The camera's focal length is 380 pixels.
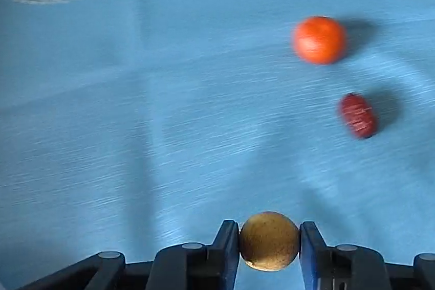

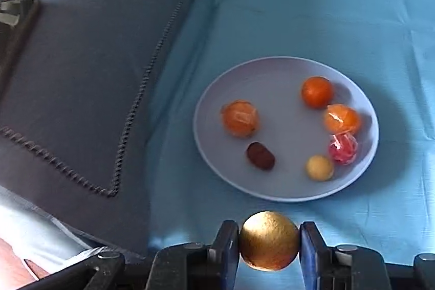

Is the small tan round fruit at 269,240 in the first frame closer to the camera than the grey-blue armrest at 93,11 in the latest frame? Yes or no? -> yes
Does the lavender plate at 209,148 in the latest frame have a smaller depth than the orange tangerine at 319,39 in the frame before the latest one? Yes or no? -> no
